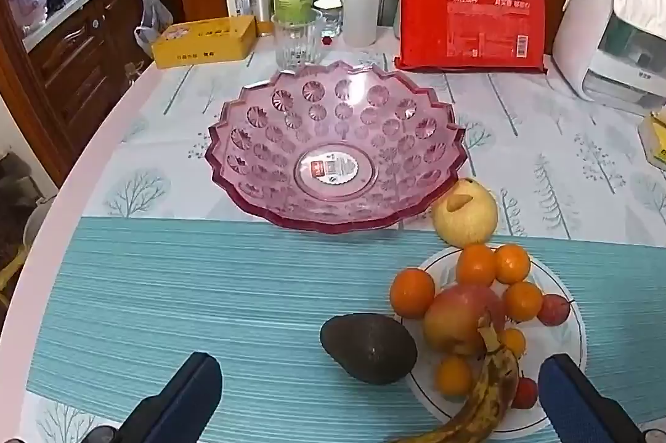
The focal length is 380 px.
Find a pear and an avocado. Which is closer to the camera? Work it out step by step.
Pear: at (466, 215), depth: about 35.9 cm
Avocado: at (369, 347), depth: about 28.6 cm
Comparison: 28.6 < 35.9
Answer: avocado
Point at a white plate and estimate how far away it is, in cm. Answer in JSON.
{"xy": [550, 343], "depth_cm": 34.7}
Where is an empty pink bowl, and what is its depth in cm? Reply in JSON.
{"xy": [338, 147], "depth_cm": 46.4}
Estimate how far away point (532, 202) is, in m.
0.45
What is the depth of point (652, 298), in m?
0.38
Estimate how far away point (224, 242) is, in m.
0.38
